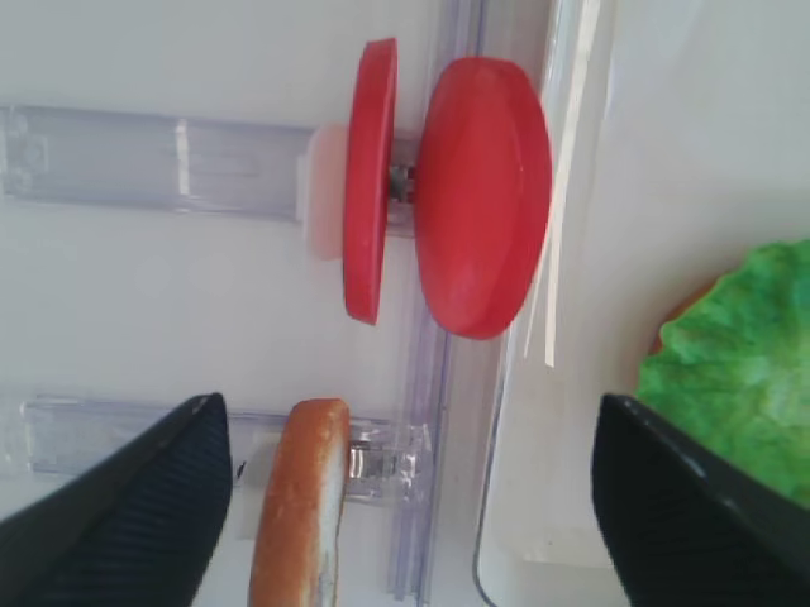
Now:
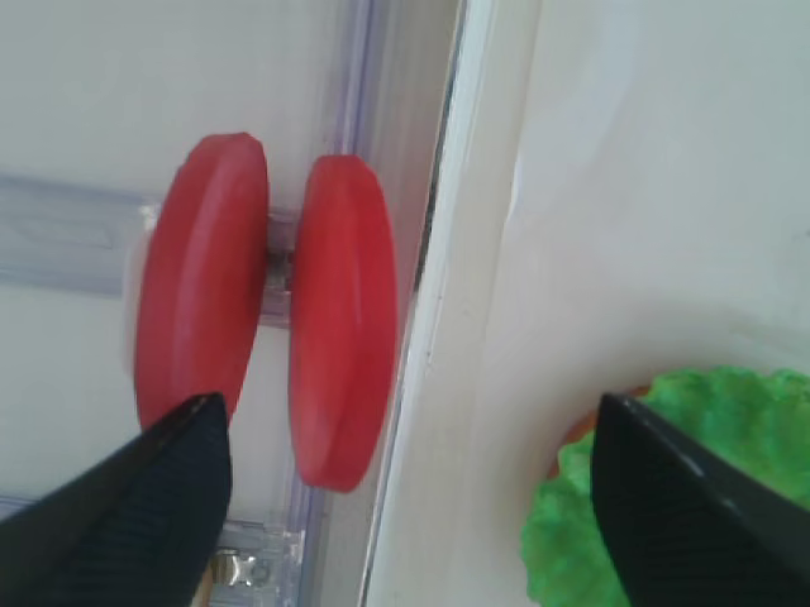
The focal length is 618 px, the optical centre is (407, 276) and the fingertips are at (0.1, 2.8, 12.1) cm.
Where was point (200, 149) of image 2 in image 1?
[370, 51]
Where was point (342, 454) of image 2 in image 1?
[498, 303]
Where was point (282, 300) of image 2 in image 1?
[404, 211]
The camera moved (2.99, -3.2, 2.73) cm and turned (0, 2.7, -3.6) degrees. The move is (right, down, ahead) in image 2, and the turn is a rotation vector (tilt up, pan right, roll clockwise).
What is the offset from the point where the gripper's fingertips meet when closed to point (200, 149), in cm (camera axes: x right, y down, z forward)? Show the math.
In image 1: (370, 51)
Lens distortion: small
With the camera's turn undone = (370, 51) rotated by (0, -2.7, 3.6) degrees = (355, 47)
Parallax in x = 355 − 200 = 155 px
Pixels from centre = 355 − 407 = -52 px
Depth = (focal length × move right − pixels from centre × move ahead) / parallax = (618 × 2.99 − (-52) × 2.73) / 155 = (1847.82 − (-141.96)) / 155 = 1989.78 / 155 = 12.8 cm
Right of the camera = (x − centre x) × depth / focal length = (200 − 407) × 12.8 / 618 = -4.3 cm
Down from the camera = (y − centre y) × depth / focal length = (149 − 276) × 12.8 / 618 = -2.6 cm
From the fingertips = (right, down, depth) − fingertips = (-4.3, -2.6, 12.8) − (0.1, 2.8, 12.1) = (-4.4, -5.4, 0.7) cm
Between the fingers? no
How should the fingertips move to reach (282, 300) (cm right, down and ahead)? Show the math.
In image 1: (404, 211)
Lens distortion: small
With the camera's turn undone = (404, 211) rotated by (0, -2.7, 3.6) degrees = (379, 210)
Parallax in x = 379 − 282 = 97 px
Pixels from centre = 379 − 407 = -28 px
Depth = (focal length × move right − pixels from centre × move ahead) / parallax = (618 × 2.99 − (-28) × 2.73) / 97 = (1847.82 − (-76.44)) / 97 = 1924.26 / 97 = 19.8 cm
Right of the camera = (x − centre x) × depth / focal length = (282 − 407) × 19.8 / 618 = -4.0 cm
Down from the camera = (y − centre y) × depth / focal length = (300 − 276) × 19.8 / 618 = 0.8 cm
From the fingertips = (right, down, depth) − fingertips = (-4.0, 0.8, 19.8) − (0.1, 2.8, 12.1) = (-4.1, -2.0, 7.7) cm
Between the fingers? no
